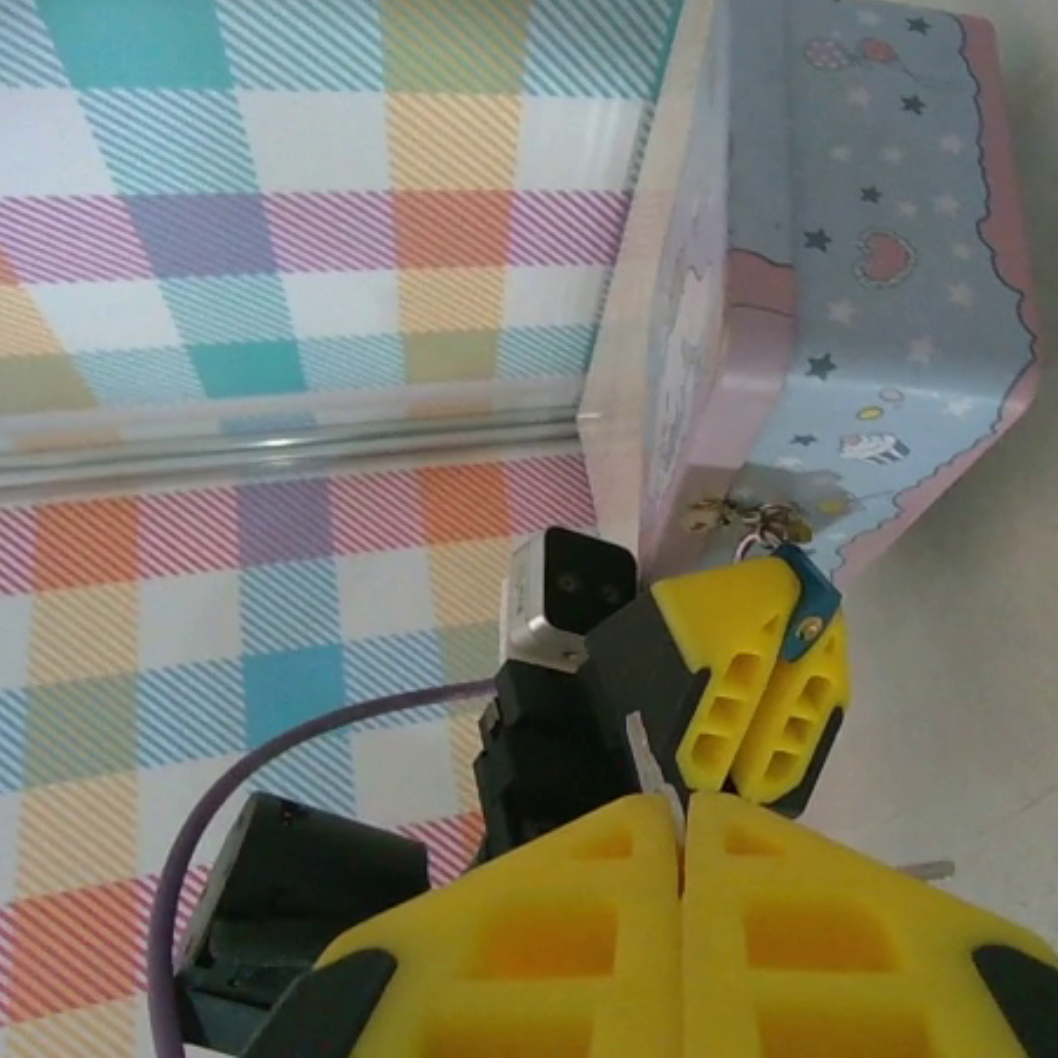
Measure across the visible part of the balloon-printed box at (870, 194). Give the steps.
Physical size ≈ 14.3 cm
Endpoints: (809, 526), (905, 7)
Size in the image = √((905 - 809)² + (526 - 7)²) = 528 px
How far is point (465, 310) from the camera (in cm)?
80.1
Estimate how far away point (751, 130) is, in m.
0.221
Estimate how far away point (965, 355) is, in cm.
20.5
